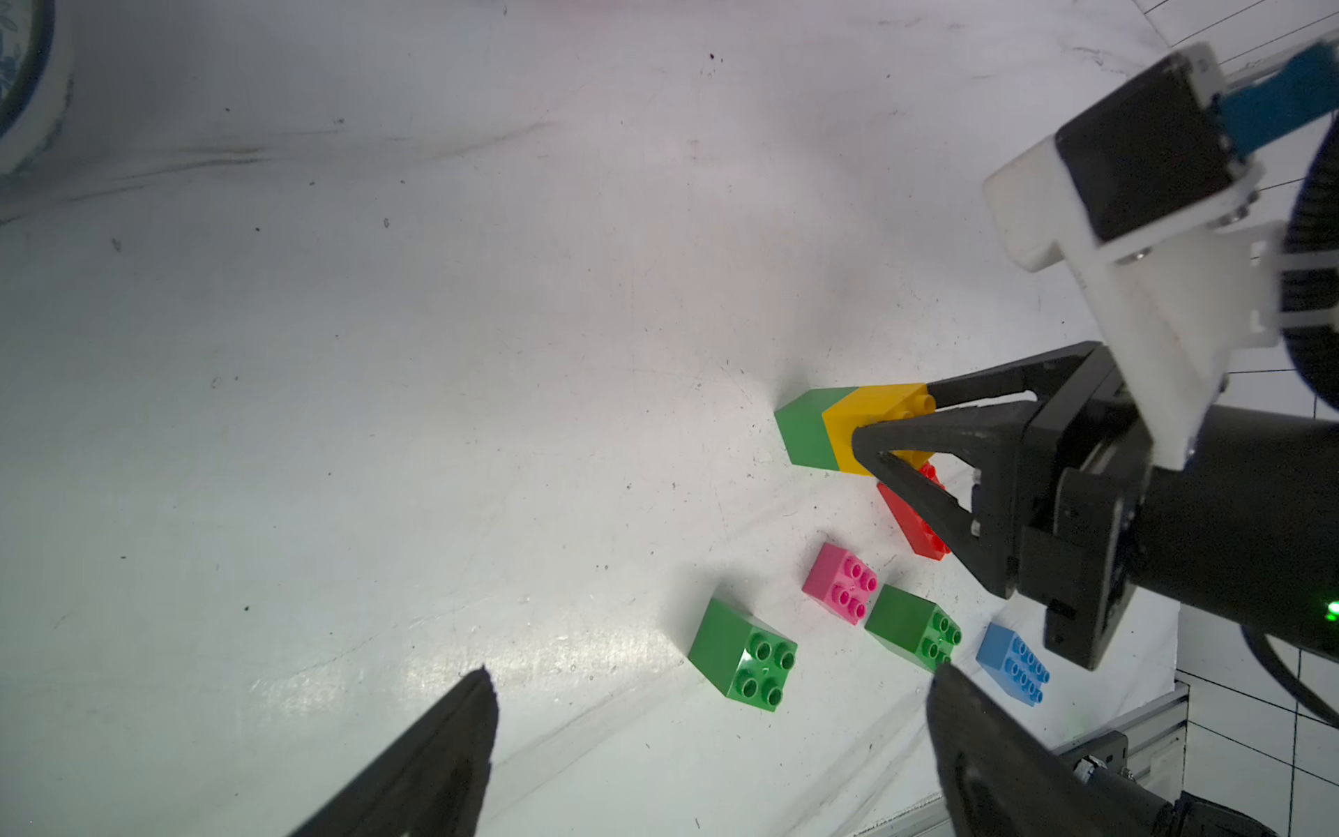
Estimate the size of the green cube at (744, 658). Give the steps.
Real span ≈ 4.6 cm
Opposite edges: (697, 635), (785, 679)
Span in the image = √((785 - 697)² + (679 - 635)²) = 98 px
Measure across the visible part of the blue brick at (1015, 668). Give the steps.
Real span ≈ 6.7 cm
Opposite edges: (985, 635), (1042, 696)
Span in the image = √((1042 - 985)² + (696 - 635)²) = 83 px
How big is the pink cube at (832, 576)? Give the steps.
Real span ≈ 3.7 cm
Opposite edges: (814, 564), (867, 599)
Span in the image = √((867 - 814)² + (599 - 564)²) = 64 px
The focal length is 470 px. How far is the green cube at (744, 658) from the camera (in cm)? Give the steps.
Distance from the camera = focal length × real span / span in the image = 470 × 4.6 / 98 = 22.1 cm
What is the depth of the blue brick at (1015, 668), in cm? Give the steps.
Distance from the camera = focal length × real span / span in the image = 470 × 6.7 / 83 = 37.9 cm
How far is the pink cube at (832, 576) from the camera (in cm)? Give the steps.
Distance from the camera = focal length × real span / span in the image = 470 × 3.7 / 64 = 27.2 cm
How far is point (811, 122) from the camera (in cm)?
27.8
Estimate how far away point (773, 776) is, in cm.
27.4
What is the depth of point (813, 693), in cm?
28.7
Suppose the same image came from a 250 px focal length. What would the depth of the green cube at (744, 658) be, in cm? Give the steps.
Distance from the camera = focal length × real span / span in the image = 250 × 4.6 / 98 = 11.7 cm
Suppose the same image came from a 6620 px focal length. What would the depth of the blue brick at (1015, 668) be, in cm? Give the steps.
Distance from the camera = focal length × real span / span in the image = 6620 × 6.7 / 83 = 534.4 cm
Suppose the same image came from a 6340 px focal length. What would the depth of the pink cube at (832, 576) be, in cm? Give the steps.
Distance from the camera = focal length × real span / span in the image = 6340 × 3.7 / 64 = 366.5 cm
